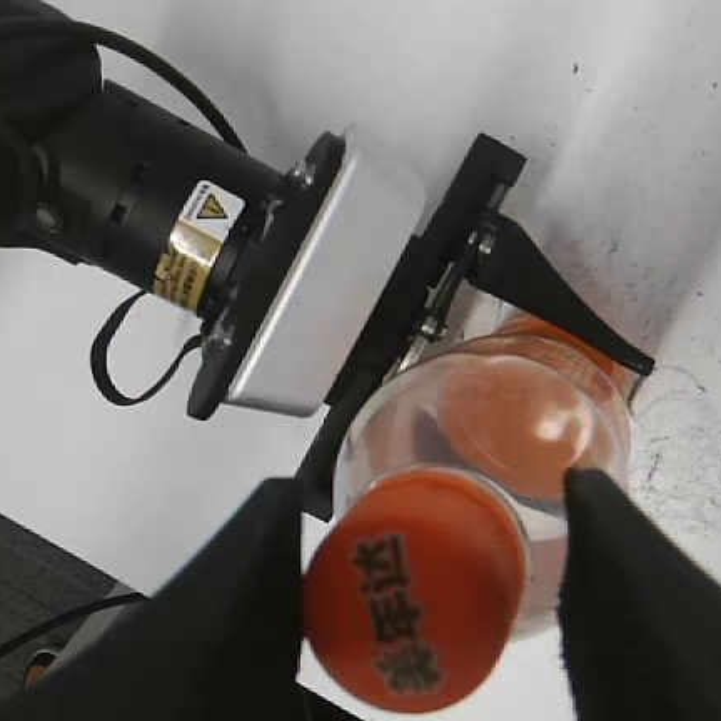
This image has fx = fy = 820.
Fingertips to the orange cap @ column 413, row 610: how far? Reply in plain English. About 2.1 centimeters from the orange cap @ column 413, row 610.
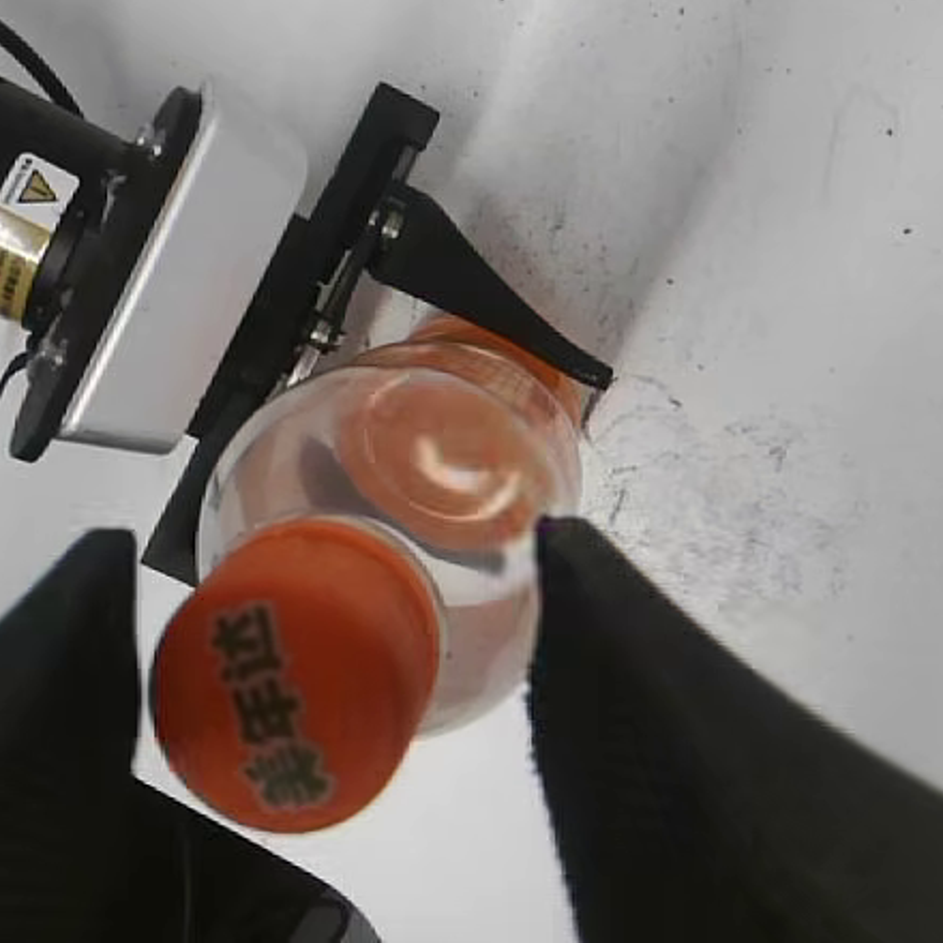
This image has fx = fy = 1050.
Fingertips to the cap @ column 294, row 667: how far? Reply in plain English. About 2.4 centimeters from the cap @ column 294, row 667.
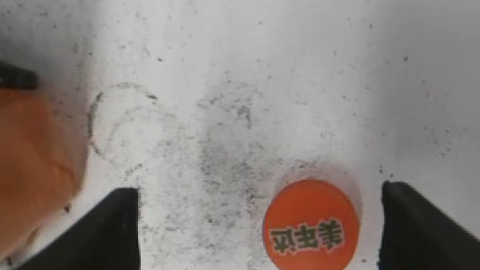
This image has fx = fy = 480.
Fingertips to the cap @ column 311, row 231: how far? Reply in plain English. About 2.3 centimeters from the cap @ column 311, row 231.
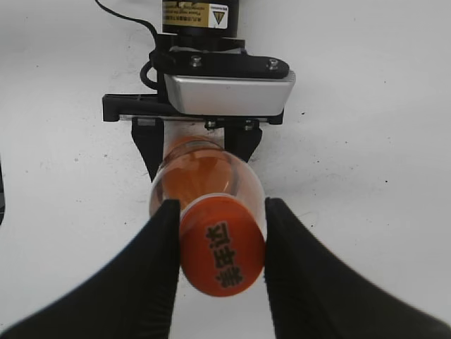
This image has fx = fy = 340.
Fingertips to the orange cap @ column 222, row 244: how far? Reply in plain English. About 1.9 centimeters from the orange cap @ column 222, row 244.
